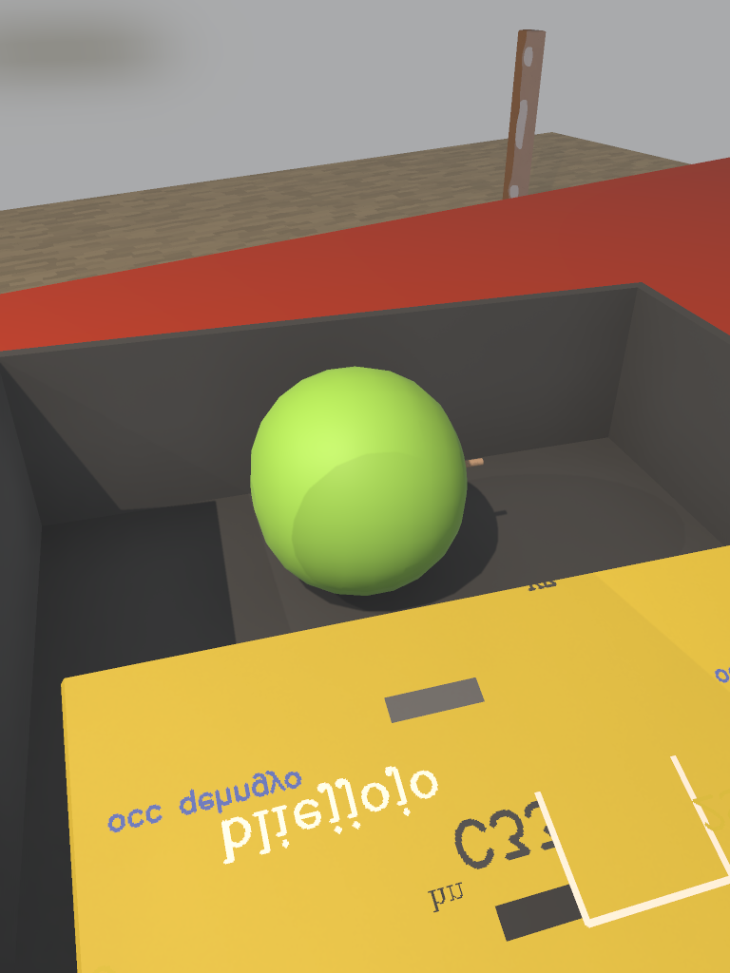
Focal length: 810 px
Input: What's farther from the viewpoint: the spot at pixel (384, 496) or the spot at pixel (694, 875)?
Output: spot at pixel (384, 496)
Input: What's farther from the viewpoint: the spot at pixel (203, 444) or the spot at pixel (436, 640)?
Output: spot at pixel (203, 444)
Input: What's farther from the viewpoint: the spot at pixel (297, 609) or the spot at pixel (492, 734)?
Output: spot at pixel (297, 609)
